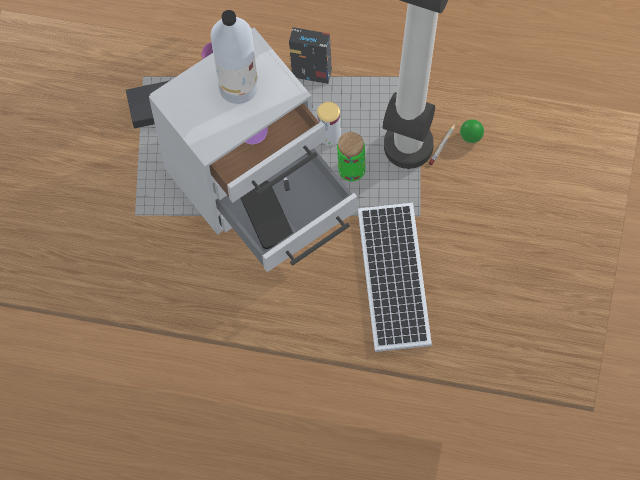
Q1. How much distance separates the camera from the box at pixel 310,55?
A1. about 517 cm

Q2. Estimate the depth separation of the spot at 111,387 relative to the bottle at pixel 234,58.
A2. about 116 cm

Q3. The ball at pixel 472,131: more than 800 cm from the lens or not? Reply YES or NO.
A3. NO

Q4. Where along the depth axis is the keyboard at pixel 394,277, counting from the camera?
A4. about 506 cm

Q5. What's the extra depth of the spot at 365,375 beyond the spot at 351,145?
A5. about 77 cm

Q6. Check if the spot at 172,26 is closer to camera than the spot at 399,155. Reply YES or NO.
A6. NO

